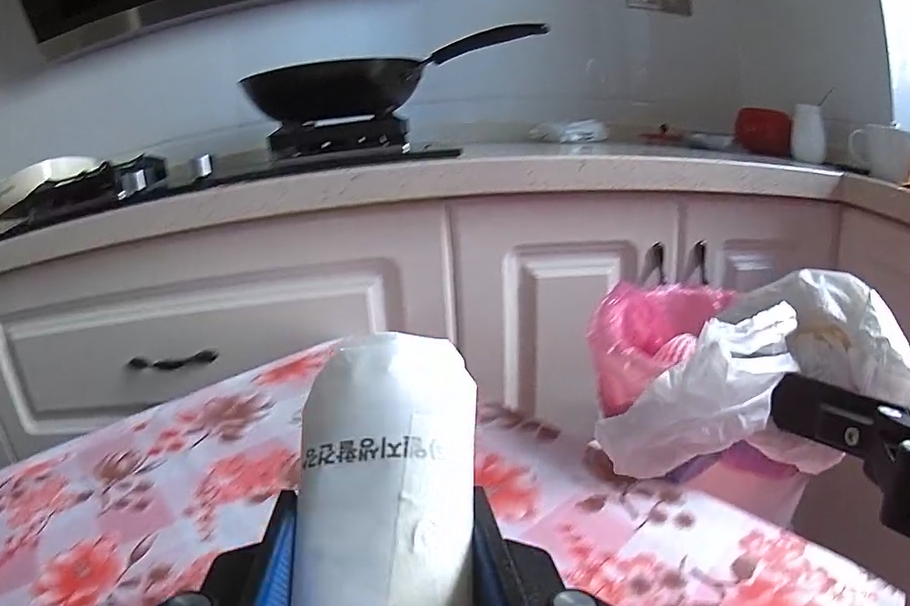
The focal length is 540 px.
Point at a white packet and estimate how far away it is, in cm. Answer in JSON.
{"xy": [382, 585], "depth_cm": 9.7}
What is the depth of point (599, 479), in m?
0.363
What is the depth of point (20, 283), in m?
0.632
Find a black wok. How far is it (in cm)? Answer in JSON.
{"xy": [343, 87], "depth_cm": 71.3}
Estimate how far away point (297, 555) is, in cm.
10.6
